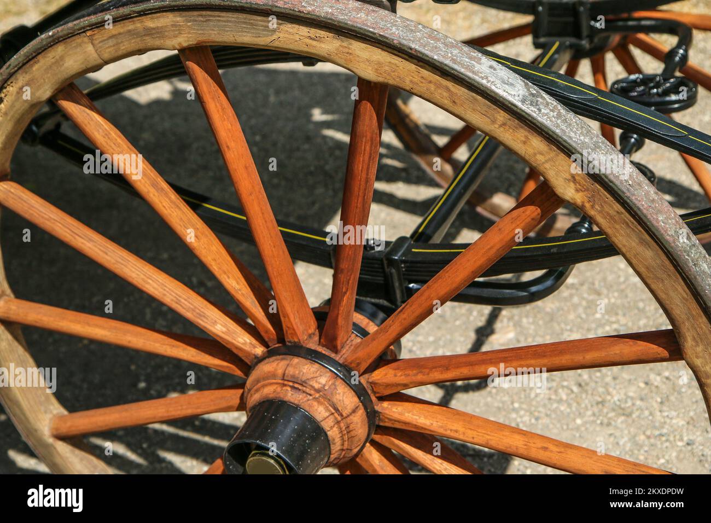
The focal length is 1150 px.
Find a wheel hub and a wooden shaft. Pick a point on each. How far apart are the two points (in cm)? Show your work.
Wheel hub: pixel (301, 414), depth ≈ 142.1 cm
Wooden shaft: pixel (526, 361), depth ≈ 134.1 cm
Gap across the image ≈ 27.7 cm
Depth gap = 142.1 − 134.1 = 8.0 cm
Distance = √(gap across the image² + depth gap²) = √(27.7² + 8.0²) = 28.8 cm
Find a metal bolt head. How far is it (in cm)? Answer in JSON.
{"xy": [264, 463], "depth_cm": 140.1}
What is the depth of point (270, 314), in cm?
148.9
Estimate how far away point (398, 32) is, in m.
1.211
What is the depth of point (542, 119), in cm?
119.0
